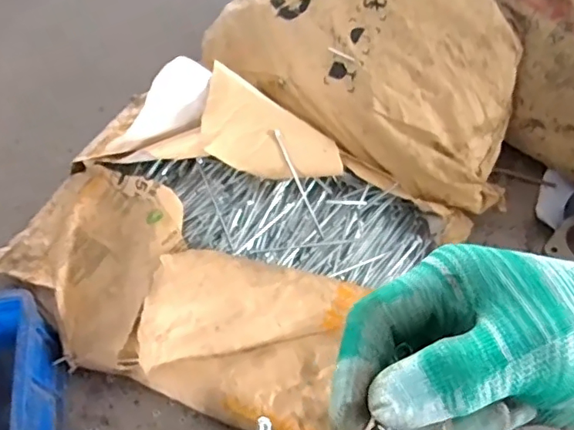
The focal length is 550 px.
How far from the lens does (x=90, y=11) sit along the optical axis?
4.132 ft

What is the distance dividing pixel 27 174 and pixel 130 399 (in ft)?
1.507

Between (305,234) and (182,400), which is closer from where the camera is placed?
(182,400)

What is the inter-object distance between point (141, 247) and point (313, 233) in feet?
0.880

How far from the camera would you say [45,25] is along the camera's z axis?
4.086 feet

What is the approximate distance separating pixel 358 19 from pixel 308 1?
94 mm

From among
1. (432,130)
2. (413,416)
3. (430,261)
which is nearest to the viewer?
(413,416)

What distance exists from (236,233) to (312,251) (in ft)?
0.412

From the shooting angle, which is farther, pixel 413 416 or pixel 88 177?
pixel 88 177

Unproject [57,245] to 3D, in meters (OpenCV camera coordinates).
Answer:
(-0.338, 0.047, 0.834)

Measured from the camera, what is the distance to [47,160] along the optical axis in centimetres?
102.0

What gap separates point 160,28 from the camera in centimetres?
120.4

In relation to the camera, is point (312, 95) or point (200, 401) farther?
point (312, 95)

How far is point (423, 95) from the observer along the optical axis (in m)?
0.874

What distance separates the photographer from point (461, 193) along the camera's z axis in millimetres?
880

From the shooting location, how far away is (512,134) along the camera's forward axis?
1.011 m

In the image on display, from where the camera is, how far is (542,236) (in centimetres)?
94.7

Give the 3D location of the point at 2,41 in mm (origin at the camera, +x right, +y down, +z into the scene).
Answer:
(-597, -365, 1226)

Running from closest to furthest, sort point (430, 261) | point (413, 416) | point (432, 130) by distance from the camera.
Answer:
point (413, 416) → point (430, 261) → point (432, 130)

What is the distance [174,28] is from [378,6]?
489mm

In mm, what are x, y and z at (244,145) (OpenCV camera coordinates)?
(-62, -105, 846)

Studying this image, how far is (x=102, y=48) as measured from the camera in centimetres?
119.8

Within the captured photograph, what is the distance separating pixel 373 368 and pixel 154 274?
604 millimetres
